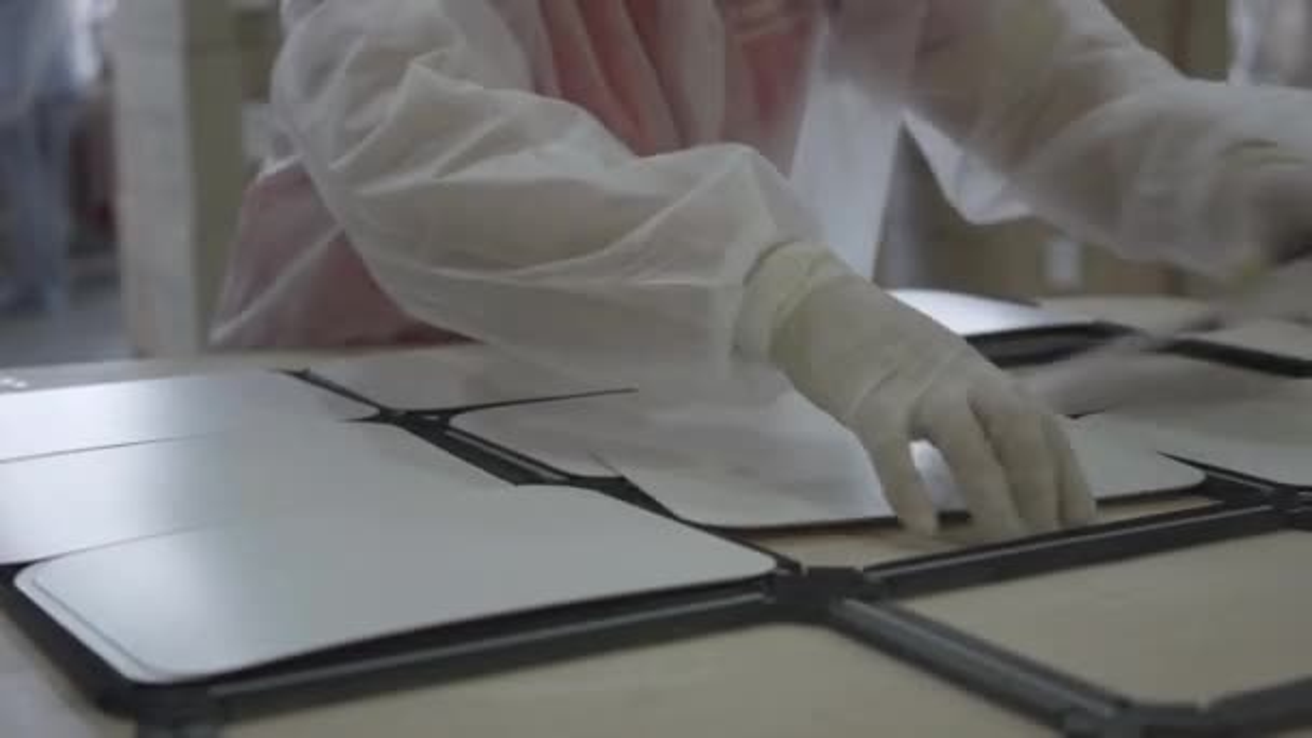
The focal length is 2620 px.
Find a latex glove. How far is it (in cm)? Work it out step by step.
Pixel: (911, 395)
Edge pixels: (756, 275), (1088, 521)
Apparent span = √((1088 − 756)² + (521 − 275)²) = 413 px
Actual span ≈ 19.5 cm
Depth = focal length × actual span / apparent span = 2620 × 19.5 / 413 = 123.7 cm
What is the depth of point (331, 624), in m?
1.04
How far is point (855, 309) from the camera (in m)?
1.28
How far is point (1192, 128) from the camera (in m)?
1.55
